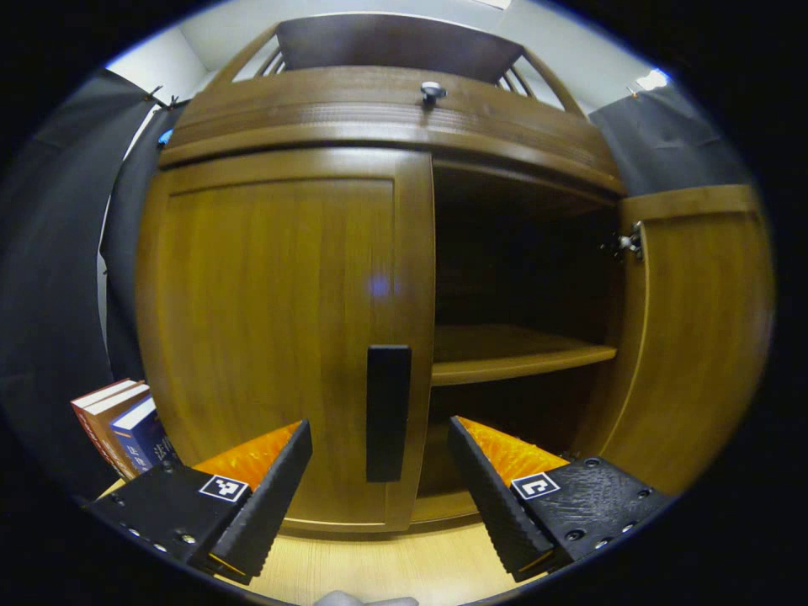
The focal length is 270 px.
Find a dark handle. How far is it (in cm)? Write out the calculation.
Pixel: (388, 412)
Endpoints: (366, 413), (408, 414)
Size in pixels = √((408 − 366)² + (414 − 413)²) = 42 px
Physical size ≈ 3.2 cm
Depth = focal length × physical size ÷ size in pixels = 270 × 3.2 ÷ 42 = 20.6 cm
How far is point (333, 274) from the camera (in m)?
0.191
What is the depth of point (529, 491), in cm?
6.0
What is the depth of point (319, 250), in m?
0.188
